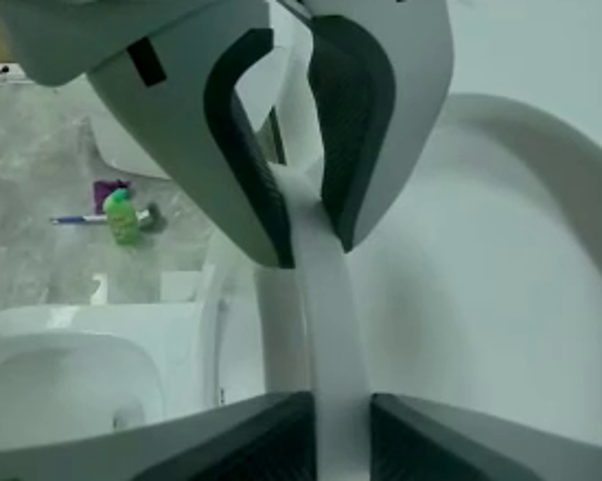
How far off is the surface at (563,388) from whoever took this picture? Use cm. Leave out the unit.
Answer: 11.4
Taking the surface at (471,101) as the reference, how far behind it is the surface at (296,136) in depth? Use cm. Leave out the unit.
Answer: 99.4
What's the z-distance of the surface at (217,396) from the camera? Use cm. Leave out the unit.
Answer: 45.0
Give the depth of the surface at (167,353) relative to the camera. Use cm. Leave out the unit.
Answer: 49.2
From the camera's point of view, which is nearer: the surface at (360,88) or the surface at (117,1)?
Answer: surface at (117,1)
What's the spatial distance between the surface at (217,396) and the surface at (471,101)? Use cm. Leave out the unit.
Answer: 47.1
